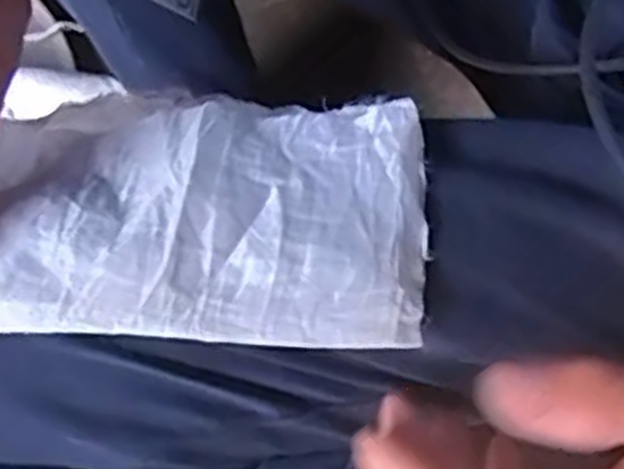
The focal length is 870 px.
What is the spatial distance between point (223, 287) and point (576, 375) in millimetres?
107

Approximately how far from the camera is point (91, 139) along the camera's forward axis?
0.974ft

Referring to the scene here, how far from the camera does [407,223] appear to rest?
0.286 meters

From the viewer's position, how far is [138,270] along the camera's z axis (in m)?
0.262

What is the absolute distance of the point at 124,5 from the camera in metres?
0.503

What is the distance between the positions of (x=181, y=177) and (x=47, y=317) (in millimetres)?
58

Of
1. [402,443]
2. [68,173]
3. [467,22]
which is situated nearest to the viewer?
[402,443]

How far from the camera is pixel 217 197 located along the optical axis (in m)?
0.277

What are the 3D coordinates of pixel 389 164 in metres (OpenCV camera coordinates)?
(0.026, -0.024, 0.293)

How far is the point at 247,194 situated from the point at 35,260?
0.215ft

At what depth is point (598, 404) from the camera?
0.760ft

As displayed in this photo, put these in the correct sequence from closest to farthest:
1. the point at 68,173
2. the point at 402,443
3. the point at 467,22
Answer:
the point at 402,443
the point at 68,173
the point at 467,22

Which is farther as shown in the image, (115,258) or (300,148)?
(300,148)

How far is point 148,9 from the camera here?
1.669ft

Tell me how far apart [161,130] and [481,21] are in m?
0.214

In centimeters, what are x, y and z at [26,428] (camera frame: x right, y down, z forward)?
(-8.3, 5.7, 26.6)

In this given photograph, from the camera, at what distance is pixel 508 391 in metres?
0.238

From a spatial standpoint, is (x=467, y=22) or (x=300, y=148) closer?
(x=300, y=148)

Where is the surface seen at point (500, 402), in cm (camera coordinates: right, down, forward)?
(5.2, 4.7, 23.8)

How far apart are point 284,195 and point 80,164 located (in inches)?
2.63

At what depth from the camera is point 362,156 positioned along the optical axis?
11.57 inches

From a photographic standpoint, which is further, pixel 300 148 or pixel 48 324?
pixel 300 148

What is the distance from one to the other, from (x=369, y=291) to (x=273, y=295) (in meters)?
0.031
